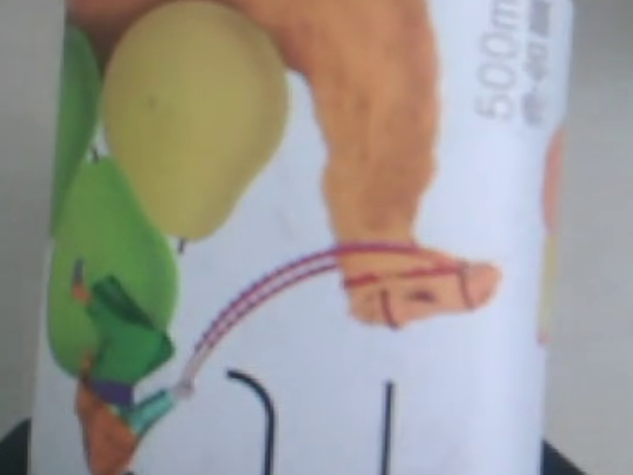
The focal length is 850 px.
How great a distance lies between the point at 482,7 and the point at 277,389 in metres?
0.044

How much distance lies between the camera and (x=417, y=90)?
0.086 meters

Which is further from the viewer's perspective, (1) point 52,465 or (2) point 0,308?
(2) point 0,308

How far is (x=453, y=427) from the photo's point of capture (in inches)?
3.43

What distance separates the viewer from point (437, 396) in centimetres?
8.7

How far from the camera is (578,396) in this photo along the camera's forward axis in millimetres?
195

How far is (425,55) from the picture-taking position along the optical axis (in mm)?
86

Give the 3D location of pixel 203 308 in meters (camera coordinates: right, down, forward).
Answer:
(-0.011, 0.007, 0.083)

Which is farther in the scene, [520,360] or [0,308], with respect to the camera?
[0,308]

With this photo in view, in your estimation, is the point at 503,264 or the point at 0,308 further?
the point at 0,308

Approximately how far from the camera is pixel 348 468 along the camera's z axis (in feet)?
0.276

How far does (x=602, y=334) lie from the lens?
0.197 meters

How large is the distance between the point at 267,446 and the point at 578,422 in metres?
0.130

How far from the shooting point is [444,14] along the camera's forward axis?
87 mm

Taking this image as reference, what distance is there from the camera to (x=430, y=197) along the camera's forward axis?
8.7 cm

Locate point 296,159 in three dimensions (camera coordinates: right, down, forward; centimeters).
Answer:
(-0.2, -0.8, 8.5)

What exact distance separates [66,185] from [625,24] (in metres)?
0.154

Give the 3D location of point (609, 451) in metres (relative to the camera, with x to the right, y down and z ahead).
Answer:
(0.066, 0.048, 0.196)

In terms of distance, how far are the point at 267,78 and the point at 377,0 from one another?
13 mm
